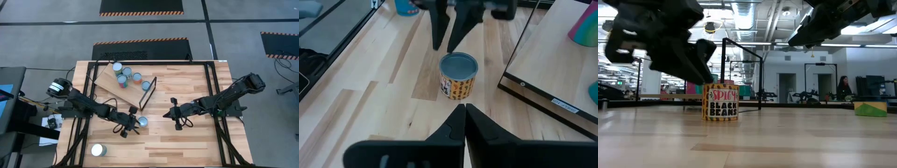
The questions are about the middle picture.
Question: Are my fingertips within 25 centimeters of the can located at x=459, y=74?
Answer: Yes.

